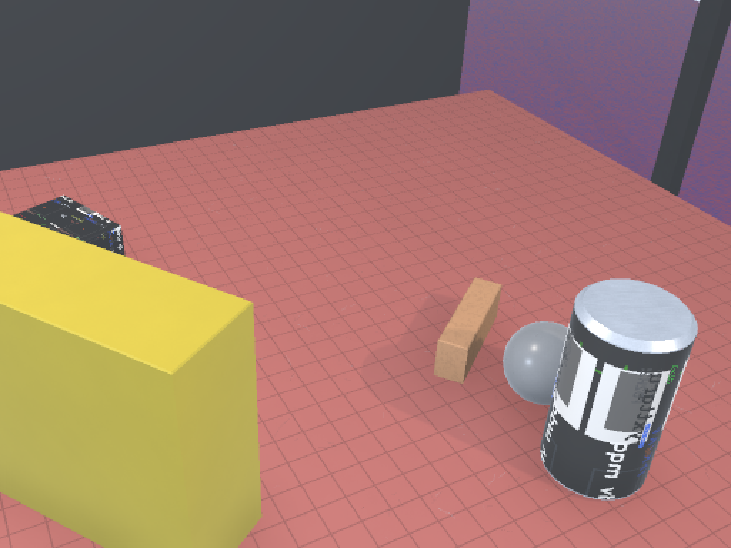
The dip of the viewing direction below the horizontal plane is 34°.
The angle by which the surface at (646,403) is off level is 90°.
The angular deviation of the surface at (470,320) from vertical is 90°.
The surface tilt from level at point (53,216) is 0°.
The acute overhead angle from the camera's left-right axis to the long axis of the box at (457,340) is 67°.
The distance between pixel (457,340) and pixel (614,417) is 13.8 centimeters.
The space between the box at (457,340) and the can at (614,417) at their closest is 6.9 centimeters.
